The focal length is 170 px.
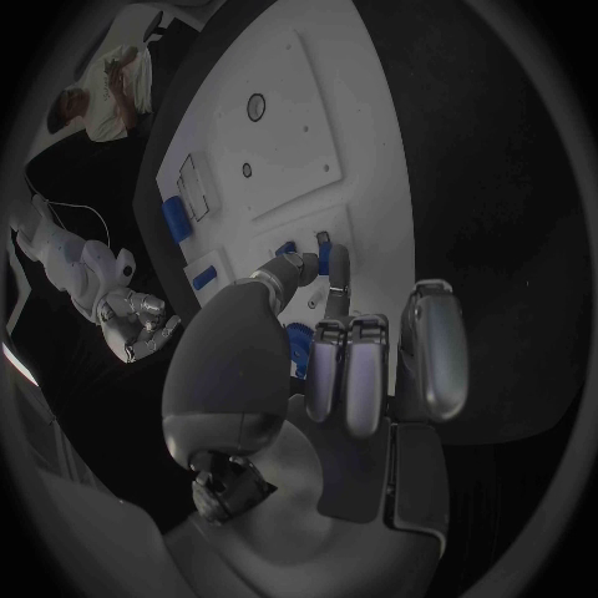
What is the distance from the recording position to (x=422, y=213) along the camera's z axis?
0.11 meters

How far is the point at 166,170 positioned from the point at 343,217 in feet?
1.06

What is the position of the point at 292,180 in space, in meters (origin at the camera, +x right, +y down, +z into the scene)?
(-0.009, -0.085, 0.135)

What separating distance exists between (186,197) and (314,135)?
207mm

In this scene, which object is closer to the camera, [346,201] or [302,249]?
[346,201]

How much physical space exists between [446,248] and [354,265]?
0.280 feet

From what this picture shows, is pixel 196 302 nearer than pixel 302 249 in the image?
No

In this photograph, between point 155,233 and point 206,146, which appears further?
point 155,233

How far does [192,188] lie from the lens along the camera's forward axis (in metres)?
0.18

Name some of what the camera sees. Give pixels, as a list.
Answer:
- peg (327, 261)

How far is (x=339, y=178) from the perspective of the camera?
11.8 centimetres

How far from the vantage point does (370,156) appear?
4.16 inches

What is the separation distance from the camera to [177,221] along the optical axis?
0.22 m

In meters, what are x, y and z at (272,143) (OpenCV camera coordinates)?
(-0.027, -0.112, 0.125)

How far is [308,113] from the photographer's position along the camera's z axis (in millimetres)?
102

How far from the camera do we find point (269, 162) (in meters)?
0.13

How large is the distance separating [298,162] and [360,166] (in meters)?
0.05

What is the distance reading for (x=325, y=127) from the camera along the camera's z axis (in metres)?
0.10
